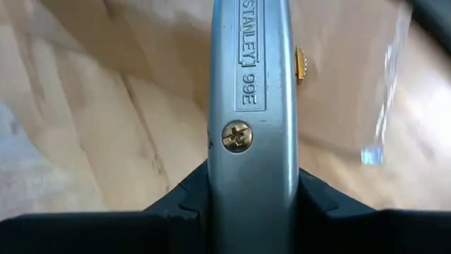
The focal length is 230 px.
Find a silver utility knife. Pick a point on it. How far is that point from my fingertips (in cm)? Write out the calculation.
Where the fingertips would meet: pixel (247, 166), depth ≈ 10.9 cm
Silver utility knife: pixel (252, 128), depth ≈ 7.2 cm
Forward = object depth - fingertip depth = 7.2 - 10.9 = -3.7 cm
Right of the fingertips ≈ -0.2 cm
Down from the fingertips ≈ -1.8 cm
Distance = √(forward² + right² + down²) = √((-3.7)² + (-0.2)² + (-1.8)²) = 4.1 cm
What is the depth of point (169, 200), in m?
0.06
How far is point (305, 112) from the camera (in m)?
0.34
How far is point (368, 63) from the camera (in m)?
0.36
